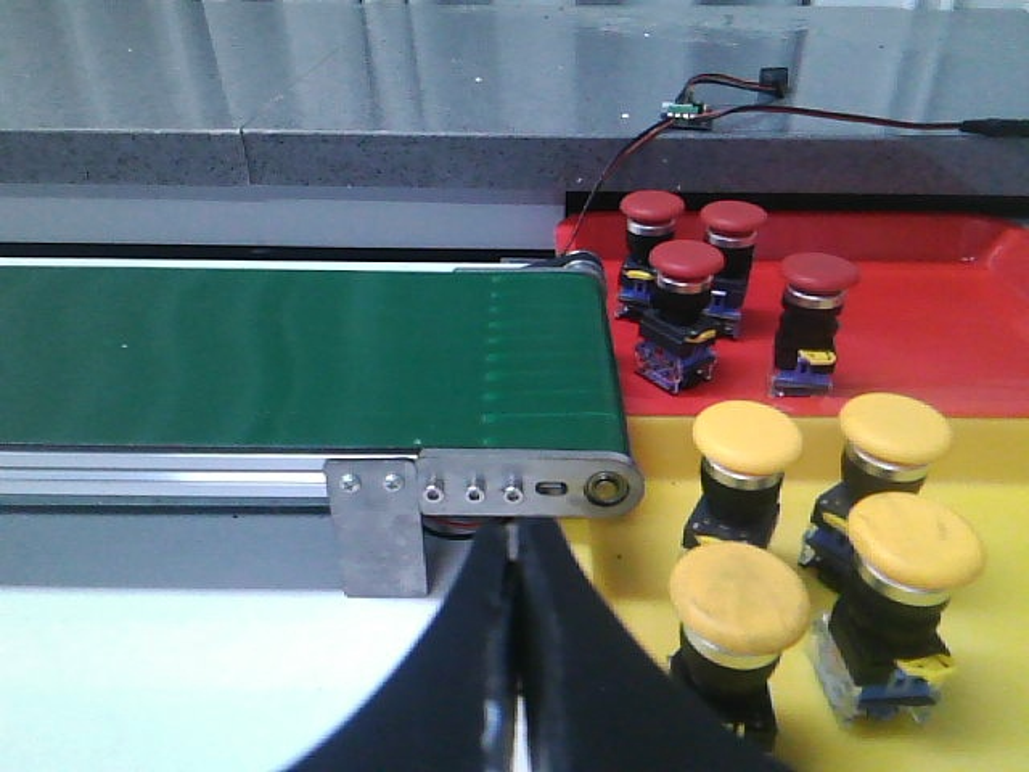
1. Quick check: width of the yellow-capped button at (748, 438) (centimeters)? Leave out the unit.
4
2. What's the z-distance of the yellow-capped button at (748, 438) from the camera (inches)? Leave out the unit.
11
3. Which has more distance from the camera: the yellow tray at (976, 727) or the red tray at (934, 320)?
red tray
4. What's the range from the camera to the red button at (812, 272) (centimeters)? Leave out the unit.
39
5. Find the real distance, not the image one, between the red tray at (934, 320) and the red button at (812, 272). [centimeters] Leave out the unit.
16
